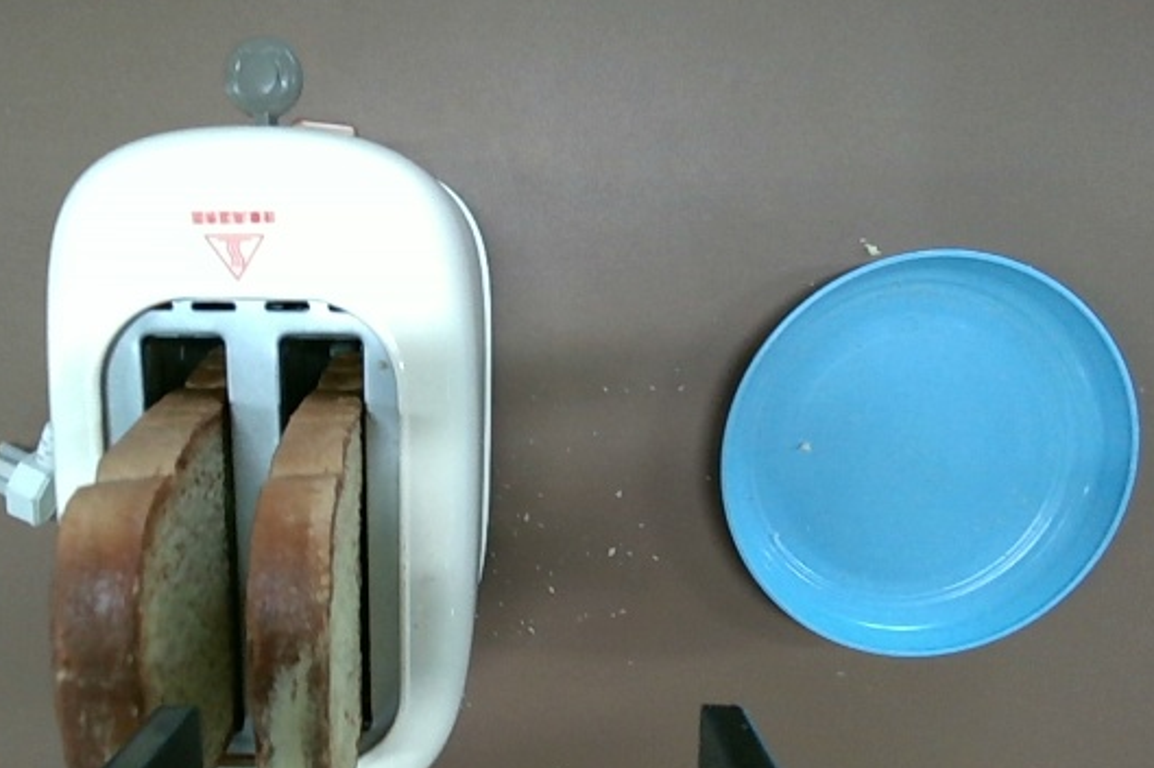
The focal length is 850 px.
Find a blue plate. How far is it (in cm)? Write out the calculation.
Position in the image: (932, 433)
Endpoints: (723, 453), (1137, 453)
Size in the image = 1137 − 723 = 414 px
Physical size ≈ 19.5 cm
Depth = focal length × physical size ÷ size in the image = 850 × 19.5 ÷ 414 = 40.0 cm
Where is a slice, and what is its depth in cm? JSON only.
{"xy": [308, 526], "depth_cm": 19.3}
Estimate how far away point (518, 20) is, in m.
0.385
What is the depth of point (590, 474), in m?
0.423
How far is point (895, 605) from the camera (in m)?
0.425
